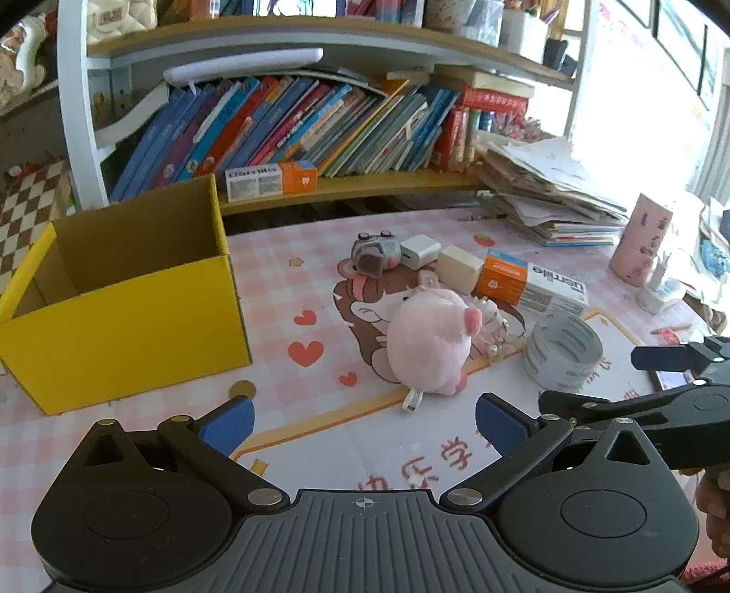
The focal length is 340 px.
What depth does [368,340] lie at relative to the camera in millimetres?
340

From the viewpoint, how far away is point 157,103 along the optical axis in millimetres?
343

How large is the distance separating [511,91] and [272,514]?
842mm

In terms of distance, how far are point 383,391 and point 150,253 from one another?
347mm

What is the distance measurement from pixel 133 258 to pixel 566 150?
0.878 metres

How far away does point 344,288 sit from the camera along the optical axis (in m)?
0.404

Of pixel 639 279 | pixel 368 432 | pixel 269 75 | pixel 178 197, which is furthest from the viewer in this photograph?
pixel 639 279

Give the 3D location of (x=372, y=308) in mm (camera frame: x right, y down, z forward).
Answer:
(7, -7, 380)

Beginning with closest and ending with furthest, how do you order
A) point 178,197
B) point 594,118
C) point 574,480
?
1. point 574,480
2. point 178,197
3. point 594,118

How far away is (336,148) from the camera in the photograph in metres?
0.547

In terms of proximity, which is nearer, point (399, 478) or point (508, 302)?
point (399, 478)

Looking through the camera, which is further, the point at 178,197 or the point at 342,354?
the point at 178,197

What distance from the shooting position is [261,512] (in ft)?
0.183

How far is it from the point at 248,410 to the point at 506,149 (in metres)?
0.653

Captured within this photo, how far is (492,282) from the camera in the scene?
1.313 feet

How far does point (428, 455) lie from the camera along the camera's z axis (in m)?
0.250

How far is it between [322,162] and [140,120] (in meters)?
0.322

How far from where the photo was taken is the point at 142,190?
0.445 m

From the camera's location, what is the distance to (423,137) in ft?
1.996

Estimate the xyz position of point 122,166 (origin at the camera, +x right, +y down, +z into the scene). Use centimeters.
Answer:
(-40.2, -24.5, 41.6)

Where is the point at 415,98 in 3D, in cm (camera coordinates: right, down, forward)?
(9.3, -40.7, 54.3)

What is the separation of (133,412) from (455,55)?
2.589 feet
